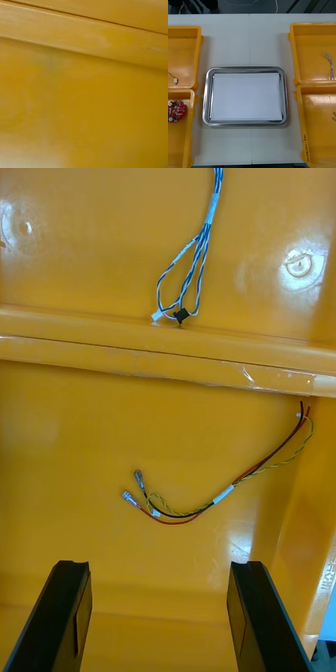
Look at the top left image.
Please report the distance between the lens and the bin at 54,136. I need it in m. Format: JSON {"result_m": 0.219}
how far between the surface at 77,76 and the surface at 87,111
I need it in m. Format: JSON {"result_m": 0.025}
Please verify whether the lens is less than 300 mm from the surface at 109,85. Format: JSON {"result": true}
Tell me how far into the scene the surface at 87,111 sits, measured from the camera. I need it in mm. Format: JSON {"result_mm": 211}
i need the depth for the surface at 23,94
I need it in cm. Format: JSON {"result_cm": 21.3}
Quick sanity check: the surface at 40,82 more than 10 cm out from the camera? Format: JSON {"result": true}
